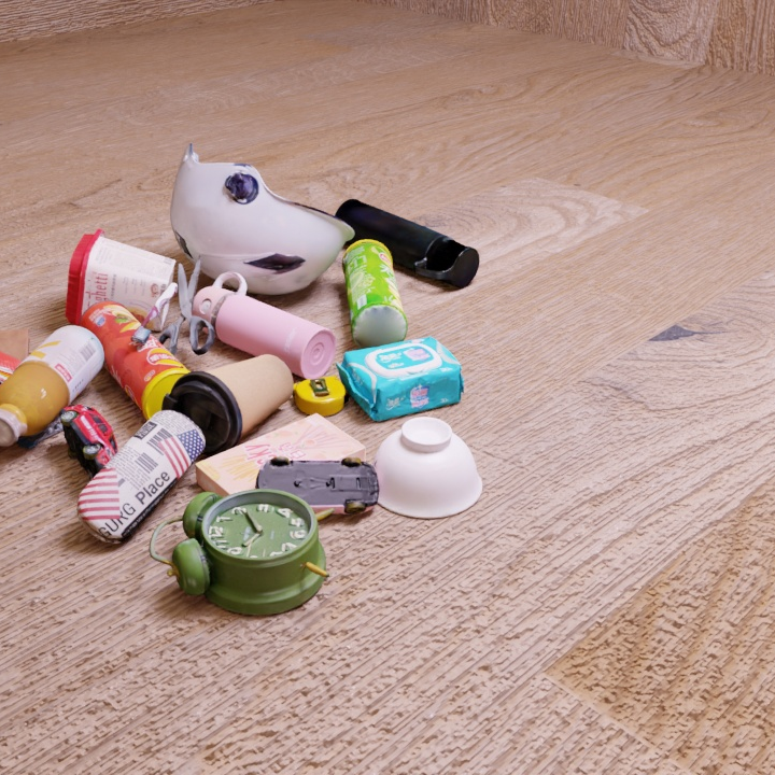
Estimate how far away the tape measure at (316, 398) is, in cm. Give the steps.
Opposite edges: (293, 396), (346, 396)
True size across the view ≈ 6.1 cm
Size in the image = 346 - 293 = 53 px
Focal length ≈ 990 px
Depth = focal length * true size / size in the image = 990 * 6.1 / 53 = 113.9 cm
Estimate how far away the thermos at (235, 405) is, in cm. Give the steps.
Opposite edges: (203, 453), (292, 377)
True size across the view ≈ 12.6 cm
Size in the image = sqrt((292 - 203)^2 + (453 - 377)^2) = 117 px
Depth = focal length * true size / size in the image = 990 * 12.6 / 117 = 106.6 cm
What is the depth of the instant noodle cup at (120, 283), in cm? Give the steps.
Opposite edges: (68, 274), (174, 274)
True size across the view ≈ 13.8 cm
Size in the image = 174 - 68 = 106 px
Depth = focal length * true size / size in the image = 990 * 13.8 / 106 = 128.9 cm
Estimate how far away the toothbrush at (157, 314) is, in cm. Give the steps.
Opposite edges: (177, 285), (135, 345)
True size across the view ≈ 8.7 cm
Size in the image = sqrt((177 - 135)^2 + (345 - 285)^2) = 73 px
Depth = focal length * true size / size in the image = 990 * 8.7 / 73 = 118.0 cm
